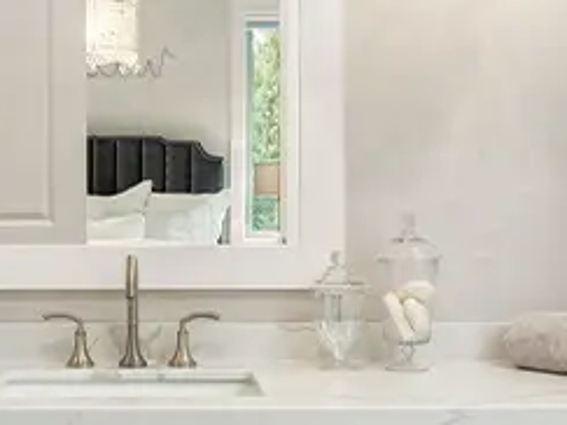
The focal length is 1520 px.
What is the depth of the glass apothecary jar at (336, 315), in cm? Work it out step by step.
Endpoints: (338, 251), (338, 365)
True span ≈ 19.8 cm
Span in pixels = 365 - 251 = 114 px
Distance from the camera = focal length * true span / span in pixels = 1520 * 19.8 / 114 = 264.0 cm
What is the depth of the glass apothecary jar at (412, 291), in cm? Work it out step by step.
Endpoints: (409, 215), (409, 369)
True span ≈ 26.5 cm
Span in pixels = 369 - 215 = 154 px
Distance from the camera = focal length * true span / span in pixels = 1520 * 26.5 / 154 = 261.6 cm
